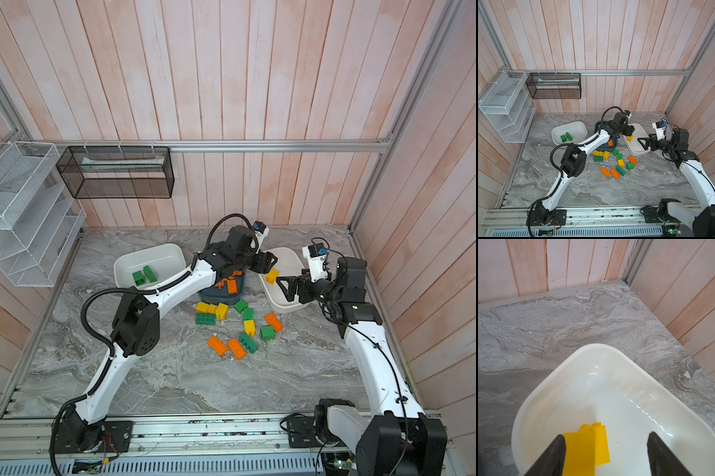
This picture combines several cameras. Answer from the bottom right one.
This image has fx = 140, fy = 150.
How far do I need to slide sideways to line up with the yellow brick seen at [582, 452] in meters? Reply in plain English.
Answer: The side-to-side move that centers the gripper on the yellow brick seen at [582, 452] is 0.026 meters left.
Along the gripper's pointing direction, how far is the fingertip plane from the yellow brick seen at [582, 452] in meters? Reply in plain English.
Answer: The along-axis distance from the fingertips to the yellow brick seen at [582, 452] works out to 0.034 meters.
